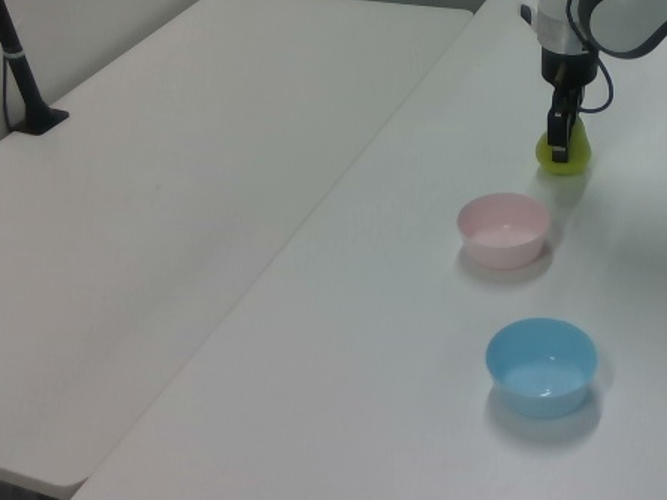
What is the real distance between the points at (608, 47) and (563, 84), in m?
0.169
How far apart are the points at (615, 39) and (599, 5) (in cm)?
4.1
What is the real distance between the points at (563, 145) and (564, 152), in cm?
3.9
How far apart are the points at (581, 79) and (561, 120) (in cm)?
5.7
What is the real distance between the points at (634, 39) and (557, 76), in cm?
19.3
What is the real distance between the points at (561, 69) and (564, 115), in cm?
5.9
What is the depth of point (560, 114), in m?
1.167
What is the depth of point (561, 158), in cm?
124.0
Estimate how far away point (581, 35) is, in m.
1.109
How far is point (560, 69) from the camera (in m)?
1.154
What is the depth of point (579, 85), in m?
1.168
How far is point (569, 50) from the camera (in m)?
1.124
